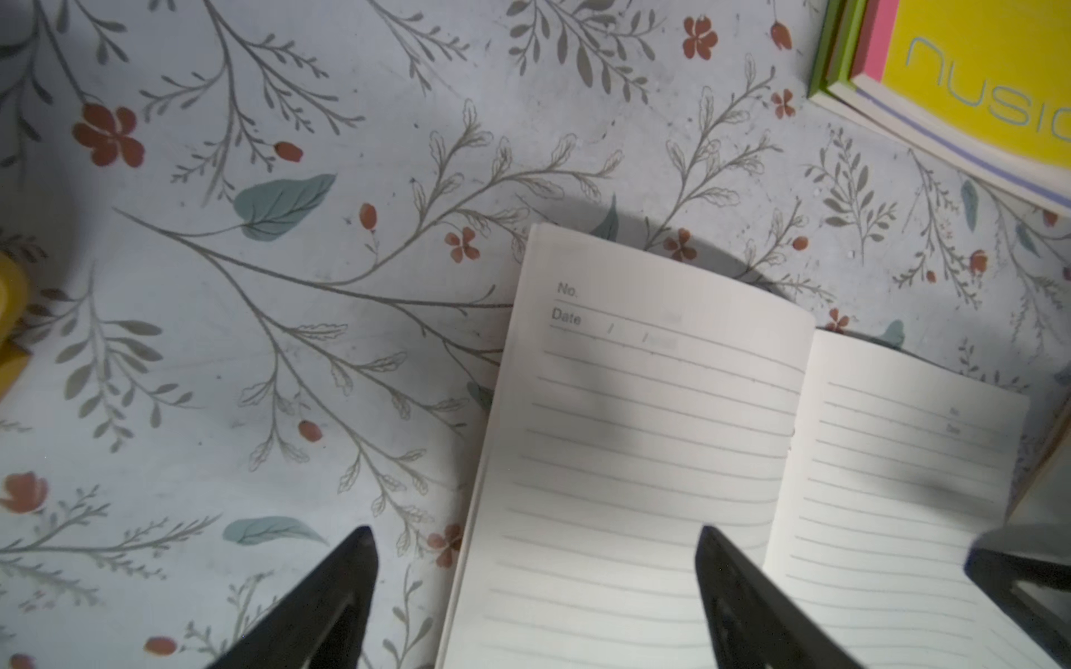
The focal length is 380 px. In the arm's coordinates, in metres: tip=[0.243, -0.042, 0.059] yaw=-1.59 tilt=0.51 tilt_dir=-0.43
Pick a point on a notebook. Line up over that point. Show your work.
Notebook: pixel (682, 410)
Where the gripper would land: (507, 475)
Error right in the picture ≈ 0.055 m
Error up in the picture ≈ 0.026 m
Picture right, in the arm's axes = (cos(yaw), sin(yaw)) = (cos(-1.59), sin(-1.59)) = (-0.019, -1.000)
Picture up, in the arm's axes = (-sin(yaw), cos(yaw)) = (1.000, -0.019)
Move = error right × picture right + error up × picture up = 0.055 × (-0.019, -1.000) + 0.026 × (1.000, -0.019) = (0.025, -0.055) m
Goal = tip + move = (0.243, -0.042) + (0.025, -0.055) = (0.268, -0.097) m
Distance to move = √(0.025² + (-0.055)²) = 0.060 m
Lined up to begin with (within 0.02 m)? 0.060 ≥ 0.02, so no
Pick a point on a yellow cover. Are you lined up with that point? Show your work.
Yellow cover: pixel (979, 57)
Where the gripper would land: (507, 475)
Error right in the picture ≈ 0.188 m
Error up in the picture ≈ 0.154 m
Picture right, in the arm's axes = (cos(yaw), sin(yaw)) = (cos(-1.59), sin(-1.59)) = (-0.019, -1.000)
Picture up, in the arm's axes = (-sin(yaw), cos(yaw)) = (1.000, -0.019)
Move = error right × picture right + error up × picture up = 0.188 × (-0.019, -1.000) + 0.154 × (1.000, -0.019) = (0.150, -0.191) m
Goal = tip + move = (0.243, -0.042) + (0.150, -0.191) = (0.393, -0.233) m
Distance to move = √(0.150² + (-0.191)²) = 0.243 m
Lined up (within 0.02 m)? 0.243 ≥ 0.02, so no
